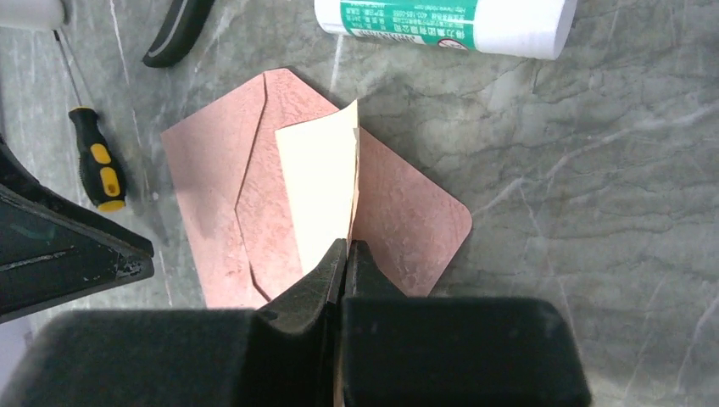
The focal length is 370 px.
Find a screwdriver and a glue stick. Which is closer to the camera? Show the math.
Screwdriver: pixel (103, 180), depth ≈ 26.7 cm
Glue stick: pixel (510, 27), depth ≈ 9.7 cm
Compare the depths: 9.7 < 26.7
Closer to the camera: glue stick
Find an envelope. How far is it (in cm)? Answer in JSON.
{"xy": [413, 222], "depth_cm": 14.3}
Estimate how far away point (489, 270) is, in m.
0.132
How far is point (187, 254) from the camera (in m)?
0.252
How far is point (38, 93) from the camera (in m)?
0.357
